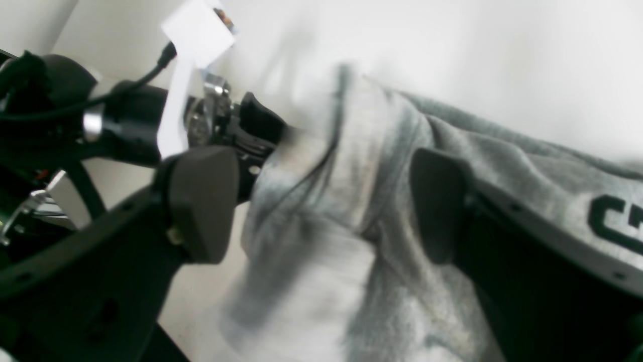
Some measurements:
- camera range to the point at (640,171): 17.0 centimeters
